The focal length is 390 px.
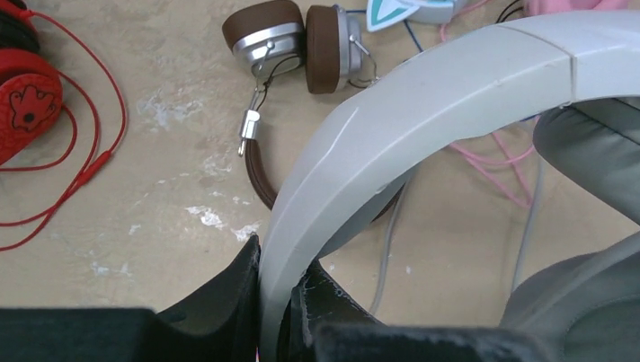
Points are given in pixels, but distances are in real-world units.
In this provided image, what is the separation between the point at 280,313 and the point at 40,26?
46.6 centimetres

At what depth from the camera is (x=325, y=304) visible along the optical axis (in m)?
0.083

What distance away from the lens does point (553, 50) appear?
73 millimetres

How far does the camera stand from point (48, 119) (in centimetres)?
34.3

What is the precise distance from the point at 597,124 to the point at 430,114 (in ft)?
0.196

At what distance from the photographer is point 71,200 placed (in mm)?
364

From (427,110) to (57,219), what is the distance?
39.9 centimetres

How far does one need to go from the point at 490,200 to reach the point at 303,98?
0.208 meters

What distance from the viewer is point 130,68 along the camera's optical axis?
1.272ft

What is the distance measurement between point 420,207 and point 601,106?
280 mm

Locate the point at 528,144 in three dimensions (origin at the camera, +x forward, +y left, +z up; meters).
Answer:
(0.389, -0.206, 0.036)

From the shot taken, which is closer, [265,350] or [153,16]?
[265,350]

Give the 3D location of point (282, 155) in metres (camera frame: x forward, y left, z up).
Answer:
(0.378, 0.037, 0.025)

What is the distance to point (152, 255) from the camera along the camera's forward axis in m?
0.358

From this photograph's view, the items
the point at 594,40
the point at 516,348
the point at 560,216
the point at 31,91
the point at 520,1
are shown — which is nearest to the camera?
the point at 516,348

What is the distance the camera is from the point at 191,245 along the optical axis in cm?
36.1

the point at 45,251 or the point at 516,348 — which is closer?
the point at 516,348

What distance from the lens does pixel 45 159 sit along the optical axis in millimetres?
369

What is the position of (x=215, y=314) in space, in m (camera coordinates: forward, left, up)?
(0.074, 0.020, -0.026)

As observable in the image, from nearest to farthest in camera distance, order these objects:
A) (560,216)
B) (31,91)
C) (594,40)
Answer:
(594,40) < (31,91) < (560,216)

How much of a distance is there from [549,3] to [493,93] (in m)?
0.357

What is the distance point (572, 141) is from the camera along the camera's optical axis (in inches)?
4.32
